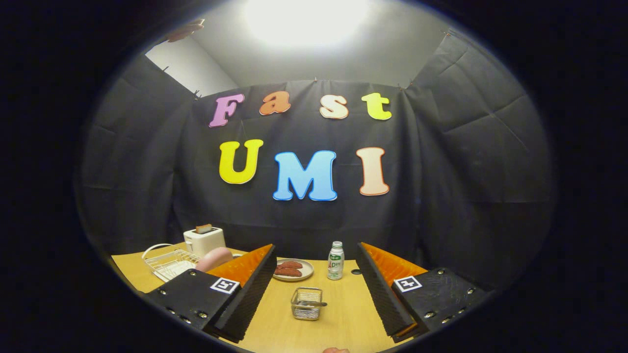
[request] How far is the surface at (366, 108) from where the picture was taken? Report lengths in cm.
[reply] ~92 cm
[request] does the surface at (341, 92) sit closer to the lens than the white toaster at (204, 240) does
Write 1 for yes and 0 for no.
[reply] 0
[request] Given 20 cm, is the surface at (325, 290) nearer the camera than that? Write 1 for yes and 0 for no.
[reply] 0
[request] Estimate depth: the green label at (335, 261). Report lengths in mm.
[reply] ~513 mm
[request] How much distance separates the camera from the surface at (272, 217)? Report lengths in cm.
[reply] ~84 cm
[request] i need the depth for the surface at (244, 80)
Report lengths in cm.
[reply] ~152 cm
